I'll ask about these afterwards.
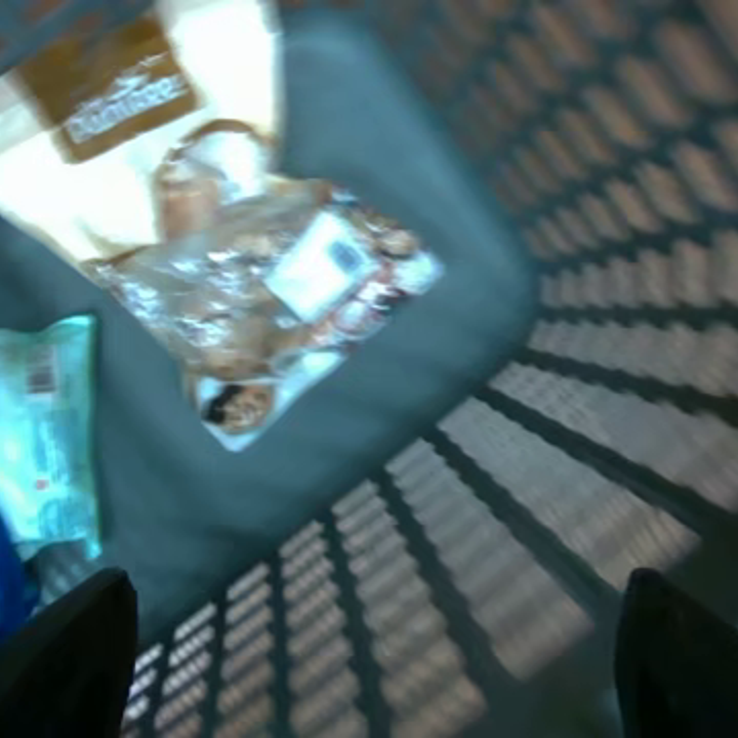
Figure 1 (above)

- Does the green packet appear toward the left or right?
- left
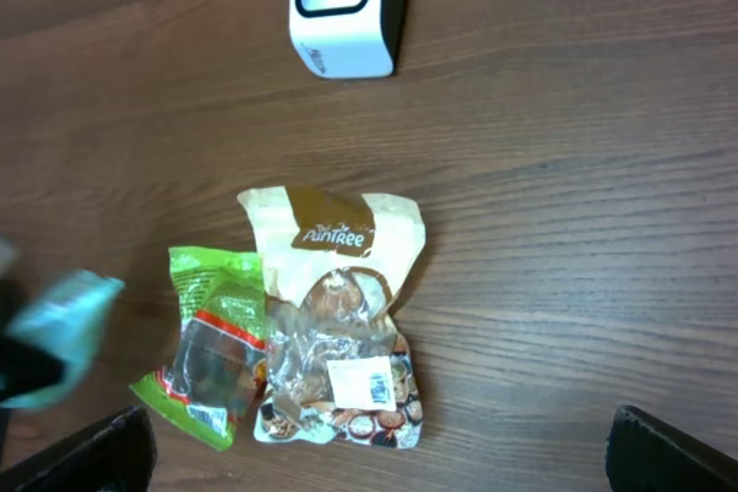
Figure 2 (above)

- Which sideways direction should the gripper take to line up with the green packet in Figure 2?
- left
